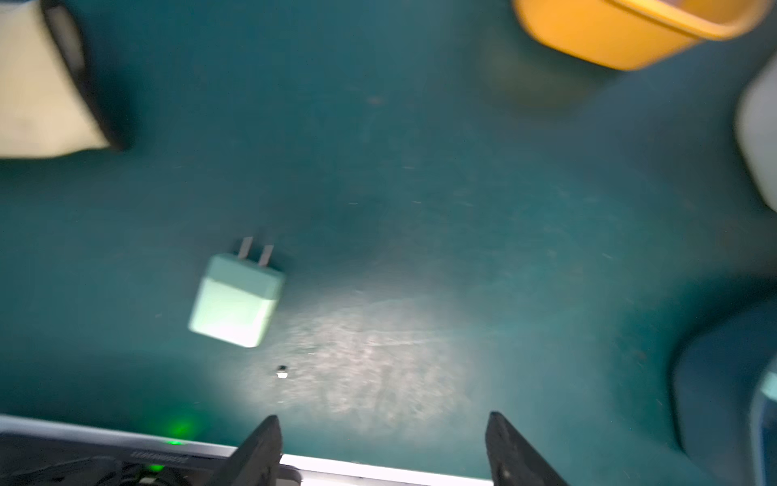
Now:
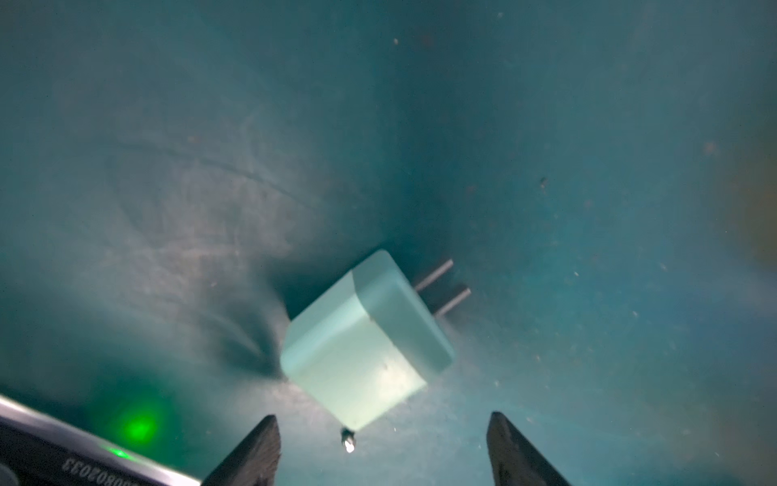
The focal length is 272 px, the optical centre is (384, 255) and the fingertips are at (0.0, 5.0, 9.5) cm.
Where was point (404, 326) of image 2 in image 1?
[234, 276]
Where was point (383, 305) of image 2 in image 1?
[218, 273]
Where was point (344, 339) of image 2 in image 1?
[210, 297]
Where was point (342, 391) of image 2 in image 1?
[228, 324]
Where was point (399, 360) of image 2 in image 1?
[244, 294]
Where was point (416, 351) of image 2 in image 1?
[253, 286]
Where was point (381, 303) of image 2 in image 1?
[217, 272]
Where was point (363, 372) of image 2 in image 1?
[231, 309]
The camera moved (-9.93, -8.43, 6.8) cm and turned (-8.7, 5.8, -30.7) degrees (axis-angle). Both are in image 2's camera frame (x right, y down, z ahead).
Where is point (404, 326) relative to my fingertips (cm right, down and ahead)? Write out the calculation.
Match in image 1: (234, 276)
Lens distortion: small
Without the rotation = (234, 276) rotated by (8.7, -5.8, 30.7) degrees = (216, 142)
Shift in x = 216 − 404 = -188 px
Pixels from centre = 216 − 384 = -168 px
Depth = (focal length × move right − pixels from centre × move ahead) / shift = (272 × (-9.93) − (-168) × 6.8) / (-188) = (-2700.96 − (-1142.4)) / (-188) = -1558.56 / (-188) = 8.3 cm
Right of the camera ≈ 0.6 cm
Down from the camera ≈ 2.0 cm
From the fingertips = (right, down, depth) − fingertips = (0.6, 2.0, 8.3) − (0.0, 5.0, 9.5) = (0.6, -3.0, -1.2) cm
If I closed now, would that point be between the fingertips? no
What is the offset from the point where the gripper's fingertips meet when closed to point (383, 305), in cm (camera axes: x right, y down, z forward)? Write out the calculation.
Match in image 1: (218, 273)
Lens distortion: small
Without the rotation = (218, 273) rotated by (8.7, -5.8, 30.7) degrees = (201, 130)
Shift in x = 201 − 383 = -182 px
Pixels from centre = 201 − 384 = -183 px
Depth = (focal length × move right − pixels from centre × move ahead) / shift = (272 × (-9.93) − (-183) × 6.8) / (-182) = (-2700.96 − (-1244.4)) / (-182) = -1456.56 / (-182) = 8.0 cm
Right of the camera = (x − centre x) × depth / focal length = (383 − 384) × 8.0 / 272 = 0.0 cm
Down from the camera = (y − centre y) × depth / focal length = (305 − 255) × 8.0 / 272 = 1.5 cm
From the fingertips = (right, down, depth) − fingertips = (0.0, 1.5, 8.0) − (0.0, 5.0, 9.5) = (0.0, -3.5, -1.5) cm
If I closed now, would that point be between the fingertips? no
